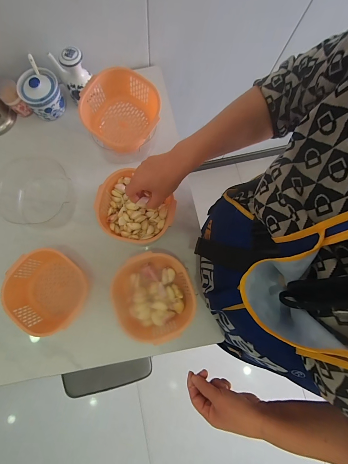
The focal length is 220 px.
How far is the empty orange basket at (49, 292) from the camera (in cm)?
46.6
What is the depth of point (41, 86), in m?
0.51
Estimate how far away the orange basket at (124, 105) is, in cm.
48.7
